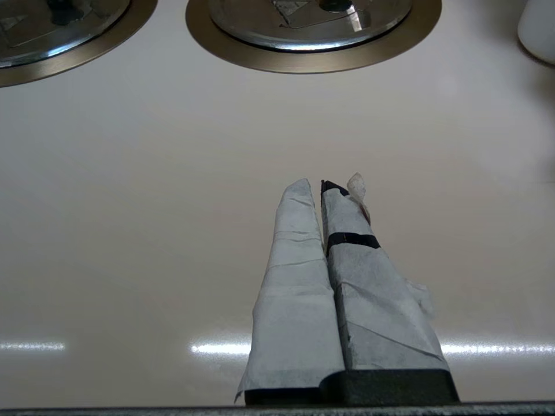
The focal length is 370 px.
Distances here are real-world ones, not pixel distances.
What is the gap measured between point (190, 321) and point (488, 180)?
9.28 inches

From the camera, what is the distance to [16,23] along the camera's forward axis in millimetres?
434

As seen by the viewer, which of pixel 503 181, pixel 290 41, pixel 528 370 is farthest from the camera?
pixel 290 41

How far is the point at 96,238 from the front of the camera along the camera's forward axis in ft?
0.858

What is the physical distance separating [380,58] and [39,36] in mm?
370

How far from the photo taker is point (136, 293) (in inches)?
9.32

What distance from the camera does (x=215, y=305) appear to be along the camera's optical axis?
0.230 m

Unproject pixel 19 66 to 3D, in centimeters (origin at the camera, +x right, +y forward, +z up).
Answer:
(-26.7, 39.3, 14.7)

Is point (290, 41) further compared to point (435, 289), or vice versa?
point (290, 41)

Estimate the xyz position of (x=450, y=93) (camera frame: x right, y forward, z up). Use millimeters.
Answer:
(160, 338, 106)

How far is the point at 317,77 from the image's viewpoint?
1.179ft

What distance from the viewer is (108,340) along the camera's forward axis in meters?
0.221

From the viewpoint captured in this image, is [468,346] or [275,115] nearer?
[468,346]

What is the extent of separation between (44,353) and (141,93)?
0.793 feet

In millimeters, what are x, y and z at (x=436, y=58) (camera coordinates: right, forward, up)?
(162, 372, 152)

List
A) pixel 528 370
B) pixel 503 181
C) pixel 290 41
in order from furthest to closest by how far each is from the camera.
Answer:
pixel 290 41
pixel 503 181
pixel 528 370

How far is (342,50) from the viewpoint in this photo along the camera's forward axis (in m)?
0.389

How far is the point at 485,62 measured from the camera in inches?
14.36

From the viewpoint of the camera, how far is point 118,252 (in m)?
0.254

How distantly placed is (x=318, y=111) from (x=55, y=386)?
0.272 m

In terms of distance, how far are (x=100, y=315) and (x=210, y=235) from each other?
0.083 m

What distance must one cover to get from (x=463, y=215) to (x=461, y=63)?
190mm

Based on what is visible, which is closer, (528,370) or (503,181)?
(528,370)
